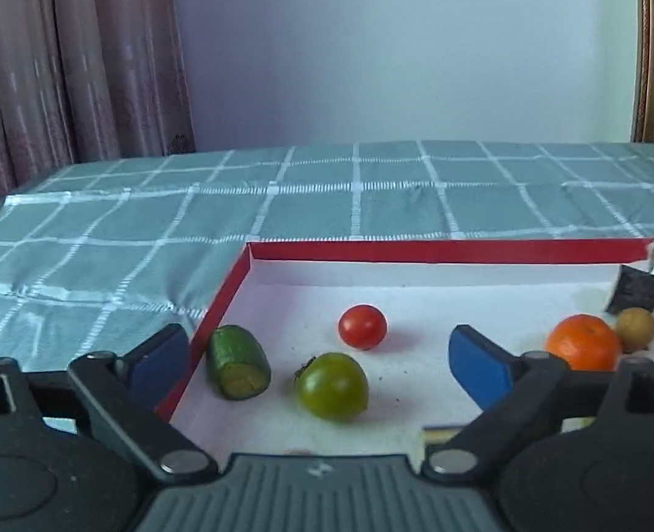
the green tomato depth (from camera) - 21.5 cm
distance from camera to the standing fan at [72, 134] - Not in frame
the red tomato z-depth - 26.3 cm
small brown fruit pixel - [635, 328]
the red-rimmed white tray at [444, 250] depth (from camera) - 31.3 cm
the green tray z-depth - Not in the image
